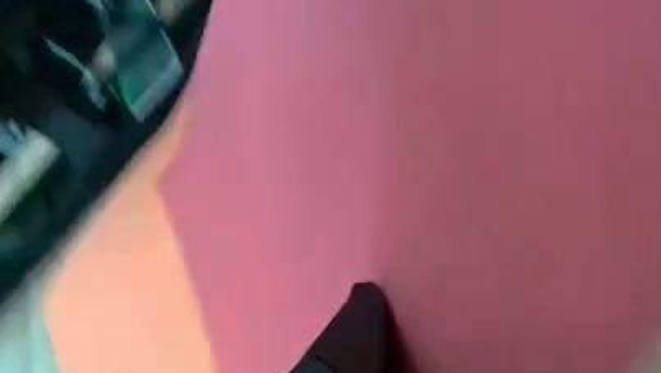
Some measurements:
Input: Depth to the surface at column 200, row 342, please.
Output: Roughly 0.269 meters from the viewpoint.
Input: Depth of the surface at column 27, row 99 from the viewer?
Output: It's roughly 0.356 meters from the lens.
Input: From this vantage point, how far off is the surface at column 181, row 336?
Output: Estimated at 0.281 meters.
